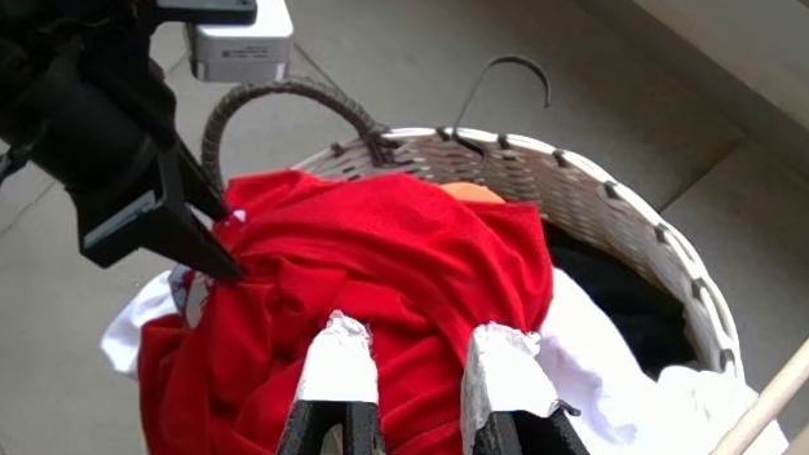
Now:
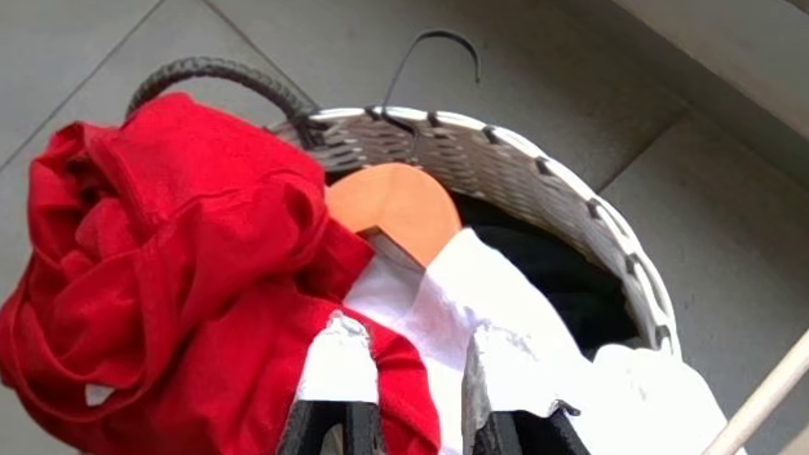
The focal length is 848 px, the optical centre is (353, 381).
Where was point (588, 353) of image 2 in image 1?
[651, 373]
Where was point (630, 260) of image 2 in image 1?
[696, 284]
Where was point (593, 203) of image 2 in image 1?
[661, 228]
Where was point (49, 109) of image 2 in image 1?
hidden
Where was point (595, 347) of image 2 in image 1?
[658, 367]
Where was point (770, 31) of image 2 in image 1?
out of view
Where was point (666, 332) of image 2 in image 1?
[730, 356]
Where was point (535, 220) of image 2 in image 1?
[598, 243]
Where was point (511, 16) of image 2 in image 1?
[570, 42]
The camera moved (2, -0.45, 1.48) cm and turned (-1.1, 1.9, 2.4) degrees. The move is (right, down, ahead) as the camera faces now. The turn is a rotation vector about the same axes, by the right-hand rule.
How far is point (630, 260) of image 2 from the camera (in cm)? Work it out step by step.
Same point in image 1: (696, 284)
Lens distortion: small
With the camera's turn undone = (696, 284) rotated by (1.1, -1.9, -2.4) degrees = (660, 255)
Shift in x = 660 − 630 = 30 px
Pixels from centre = 660 − 353 = 307 px
Depth = (focal length × move right − pixels from centre × move ahead) ÷ shift = (848 × 2 − 307 × 1.48) ÷ 30 = (1696 − 454.36) ÷ 30 = 1241.64 ÷ 30 = 41.4 cm
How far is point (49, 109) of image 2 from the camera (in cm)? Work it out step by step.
Same point in image 1: hidden, so can't triangulate
Depth by eye ≈ 107.3 cm
